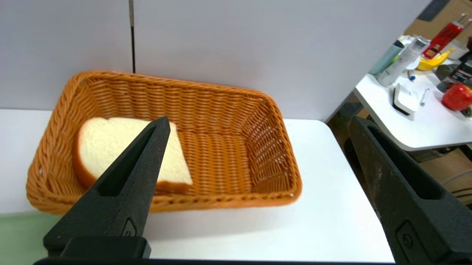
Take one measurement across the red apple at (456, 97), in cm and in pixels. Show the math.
Physical span ≈ 8.4 cm
Opposite edges: (456, 84), (456, 110)
Apparent span = 110 - 84 = 26 px
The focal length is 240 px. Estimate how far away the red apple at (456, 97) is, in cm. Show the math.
Distance from the camera = focal length · physical span / apparent span = 240 · 8.4 / 26 = 77.5 cm
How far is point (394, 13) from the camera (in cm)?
34.7
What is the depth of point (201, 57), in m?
0.340
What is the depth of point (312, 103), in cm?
48.5
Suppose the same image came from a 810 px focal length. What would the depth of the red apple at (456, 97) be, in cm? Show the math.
Distance from the camera = focal length · physical span / apparent span = 810 · 8.4 / 26 = 261.7 cm
